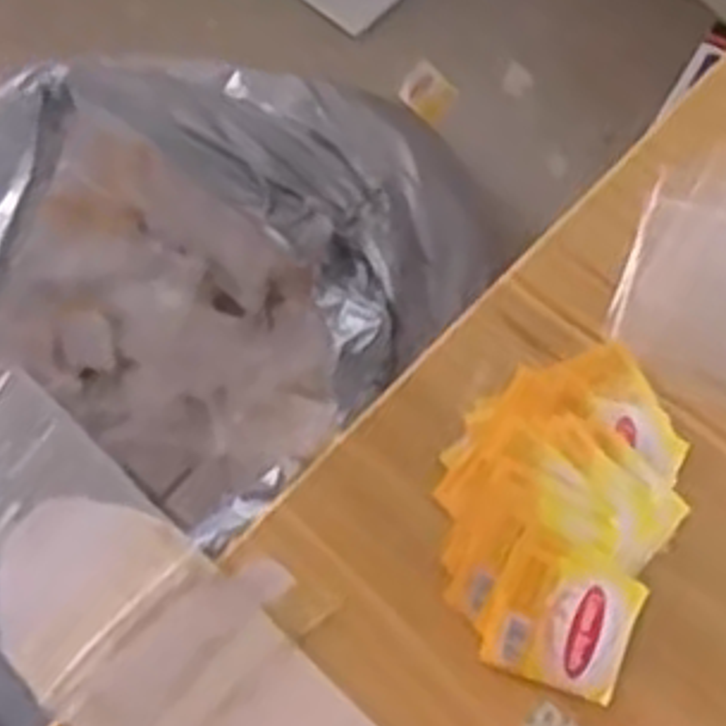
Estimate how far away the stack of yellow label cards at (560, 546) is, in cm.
48.0
